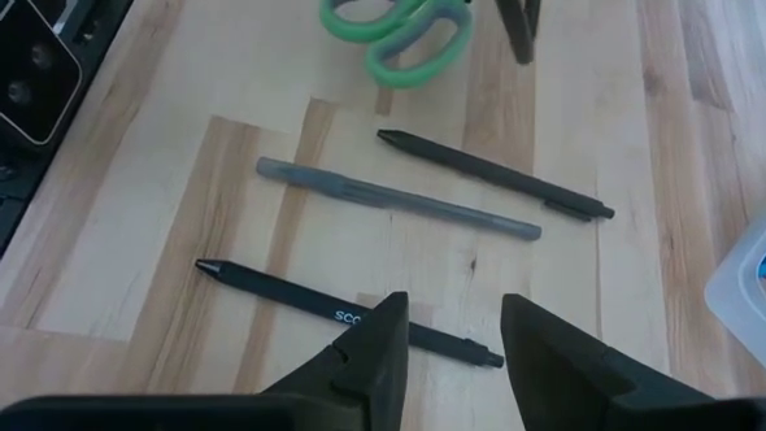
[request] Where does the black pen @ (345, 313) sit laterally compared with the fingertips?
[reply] Left 4.2 centimetres.
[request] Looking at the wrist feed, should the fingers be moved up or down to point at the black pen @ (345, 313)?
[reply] Down.
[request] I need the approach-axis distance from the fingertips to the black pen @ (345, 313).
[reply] 6.7 centimetres.
